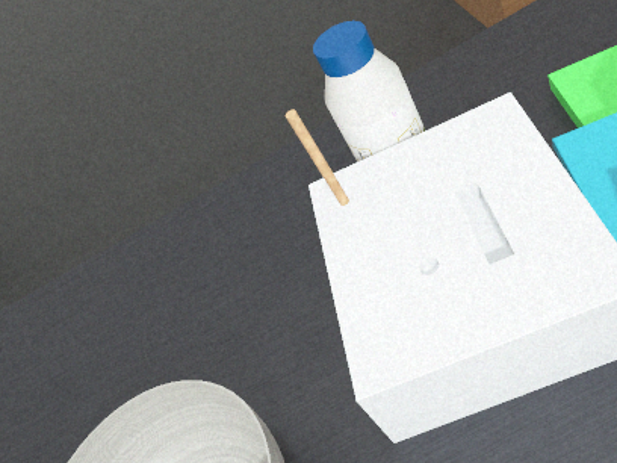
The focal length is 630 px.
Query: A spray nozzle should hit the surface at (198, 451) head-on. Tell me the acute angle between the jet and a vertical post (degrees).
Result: 47°
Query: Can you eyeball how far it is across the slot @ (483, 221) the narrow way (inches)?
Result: 0.5 in
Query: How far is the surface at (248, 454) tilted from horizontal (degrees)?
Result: 47°
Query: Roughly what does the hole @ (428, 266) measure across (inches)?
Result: 0.4 in
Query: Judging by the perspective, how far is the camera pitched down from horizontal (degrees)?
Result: 43°
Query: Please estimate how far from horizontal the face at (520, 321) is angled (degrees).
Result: 0°
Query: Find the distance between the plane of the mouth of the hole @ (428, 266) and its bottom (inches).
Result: 0.2 in
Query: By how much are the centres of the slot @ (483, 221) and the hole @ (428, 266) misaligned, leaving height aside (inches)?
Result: 1.3 in
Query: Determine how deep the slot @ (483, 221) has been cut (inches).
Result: 0.4 in
